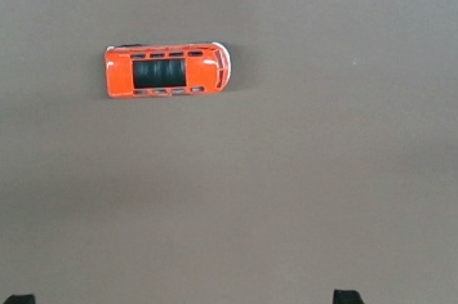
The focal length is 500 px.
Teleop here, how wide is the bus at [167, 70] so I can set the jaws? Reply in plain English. In reality, the bus at [167, 70] is 49 mm wide.
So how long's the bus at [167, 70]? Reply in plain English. The estimate for the length of the bus at [167, 70] is 121 mm.
